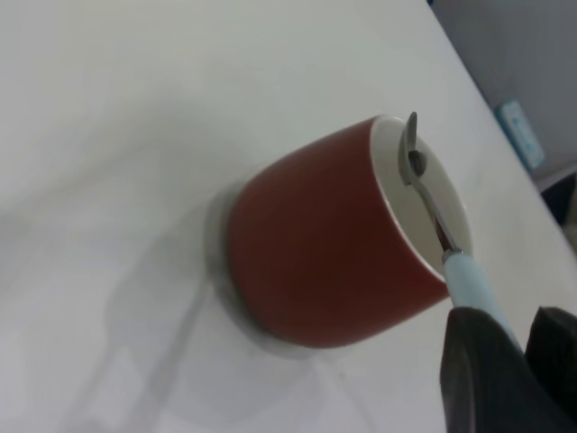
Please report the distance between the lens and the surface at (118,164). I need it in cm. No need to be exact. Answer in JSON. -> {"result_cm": 23}
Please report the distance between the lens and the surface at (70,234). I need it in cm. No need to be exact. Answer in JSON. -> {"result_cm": 20}
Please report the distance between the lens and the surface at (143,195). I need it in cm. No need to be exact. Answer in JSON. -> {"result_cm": 24}
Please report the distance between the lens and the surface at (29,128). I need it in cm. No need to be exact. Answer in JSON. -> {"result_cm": 21}
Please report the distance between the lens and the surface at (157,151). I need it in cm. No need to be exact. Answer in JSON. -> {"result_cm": 25}
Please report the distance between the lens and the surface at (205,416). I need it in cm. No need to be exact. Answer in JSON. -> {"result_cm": 21}
